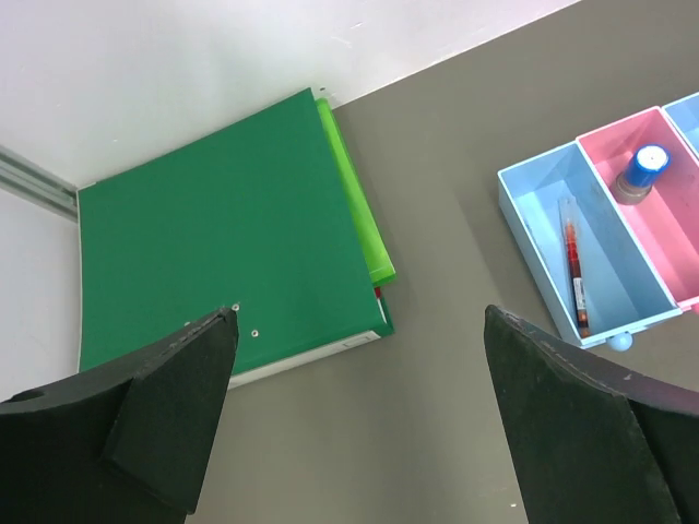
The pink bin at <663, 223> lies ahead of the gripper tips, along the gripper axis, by 0.209m.
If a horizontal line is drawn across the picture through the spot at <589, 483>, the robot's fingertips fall above it.
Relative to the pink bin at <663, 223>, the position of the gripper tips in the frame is lower.
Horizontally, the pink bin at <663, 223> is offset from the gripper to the right.
